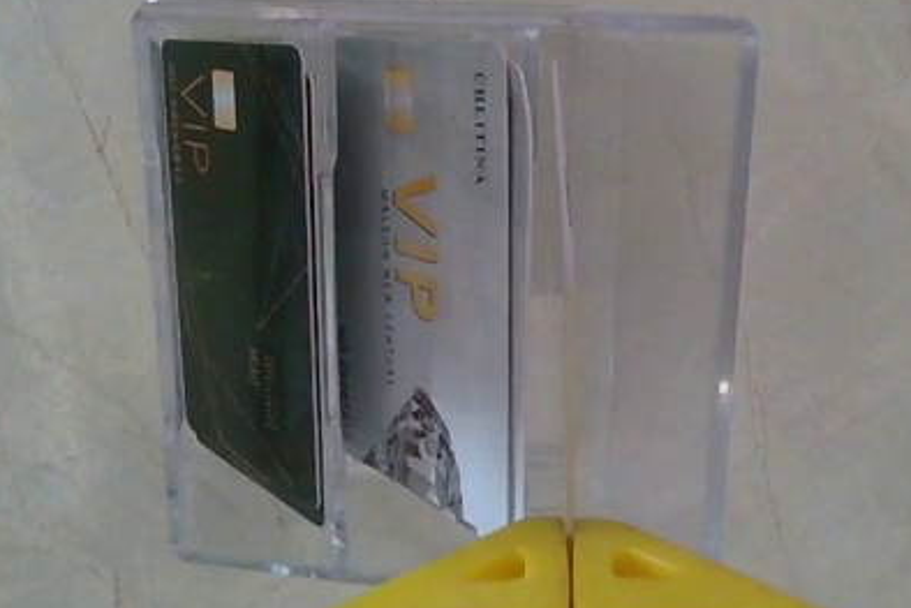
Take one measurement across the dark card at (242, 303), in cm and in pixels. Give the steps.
Physical size ≈ 8.6 cm
Edges: (233, 45), (249, 474)
Size in pixels = √((249 − 233)² + (474 − 45)²) = 429 px
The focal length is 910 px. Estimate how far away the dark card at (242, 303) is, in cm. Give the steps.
Distance = focal length × physical size / size in pixels = 910 × 8.6 / 429 = 18.2 cm
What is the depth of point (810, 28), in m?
0.197
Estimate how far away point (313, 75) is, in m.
0.151
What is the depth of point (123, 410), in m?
0.212
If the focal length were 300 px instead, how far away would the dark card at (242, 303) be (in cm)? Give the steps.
Distance = focal length × physical size / size in pixels = 300 × 8.6 / 429 = 6.0 cm
